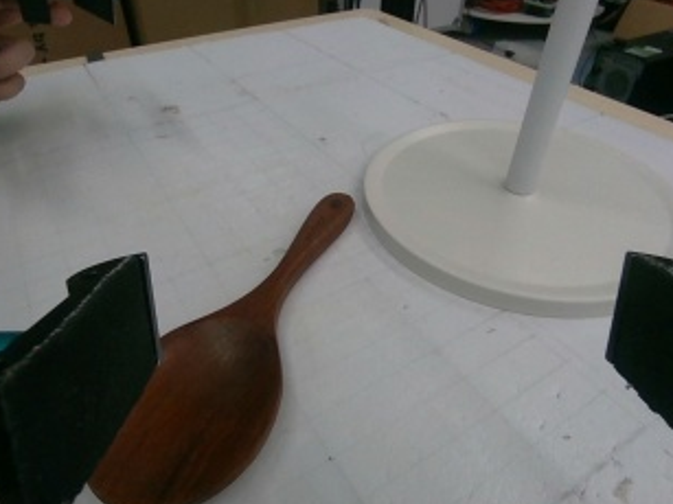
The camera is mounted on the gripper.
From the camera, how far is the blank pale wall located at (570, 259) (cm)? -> Not visible
